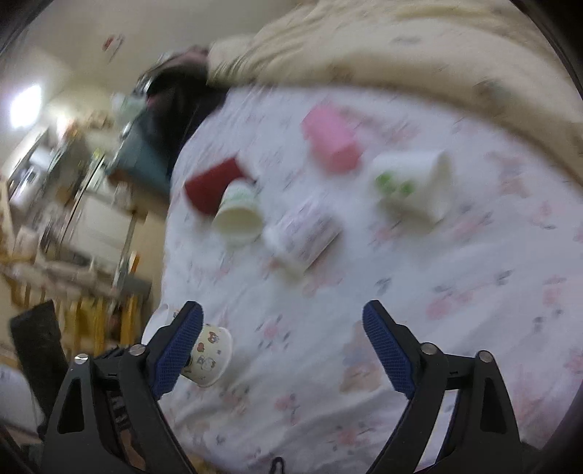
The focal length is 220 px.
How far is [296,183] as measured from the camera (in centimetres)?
33.9

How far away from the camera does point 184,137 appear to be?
0.727 m

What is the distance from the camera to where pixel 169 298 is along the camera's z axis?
15.17 inches

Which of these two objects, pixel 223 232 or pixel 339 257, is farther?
pixel 223 232

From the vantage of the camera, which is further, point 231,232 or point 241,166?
point 241,166

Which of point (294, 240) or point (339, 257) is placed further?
point (339, 257)

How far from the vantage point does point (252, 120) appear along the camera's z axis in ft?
1.630

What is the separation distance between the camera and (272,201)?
0.351m

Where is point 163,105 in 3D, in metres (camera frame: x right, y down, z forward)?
(-0.453, -0.520, 0.646)

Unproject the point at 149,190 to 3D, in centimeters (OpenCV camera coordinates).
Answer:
(-38.2, -14.9, 55.1)

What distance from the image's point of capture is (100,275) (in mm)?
1763

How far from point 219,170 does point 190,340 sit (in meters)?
0.329

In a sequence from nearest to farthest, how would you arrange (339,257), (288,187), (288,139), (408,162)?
1. (408,162)
2. (339,257)
3. (288,187)
4. (288,139)

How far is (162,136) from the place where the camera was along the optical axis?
593 millimetres

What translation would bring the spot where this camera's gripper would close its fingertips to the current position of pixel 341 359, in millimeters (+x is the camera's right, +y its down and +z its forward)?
(59, 82, 72)

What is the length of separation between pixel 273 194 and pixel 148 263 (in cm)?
172.9

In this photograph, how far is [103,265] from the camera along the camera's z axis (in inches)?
72.45

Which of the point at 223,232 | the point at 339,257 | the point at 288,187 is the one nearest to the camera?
the point at 339,257

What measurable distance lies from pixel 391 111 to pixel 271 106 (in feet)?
1.061

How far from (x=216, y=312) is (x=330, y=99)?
43.2 cm

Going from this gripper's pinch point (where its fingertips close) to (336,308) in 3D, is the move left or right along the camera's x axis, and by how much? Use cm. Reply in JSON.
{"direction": "right", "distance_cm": 5.7}

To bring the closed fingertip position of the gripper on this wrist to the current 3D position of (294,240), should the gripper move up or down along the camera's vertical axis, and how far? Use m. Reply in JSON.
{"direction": "up", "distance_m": 0.039}

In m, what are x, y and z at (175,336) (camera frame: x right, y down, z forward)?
(-0.045, 0.039, 0.080)

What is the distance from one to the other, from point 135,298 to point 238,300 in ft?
4.773

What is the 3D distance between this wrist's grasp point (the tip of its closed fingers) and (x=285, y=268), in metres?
0.160

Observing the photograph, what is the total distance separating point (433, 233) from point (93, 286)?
1.692m

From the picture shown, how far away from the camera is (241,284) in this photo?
0.316m
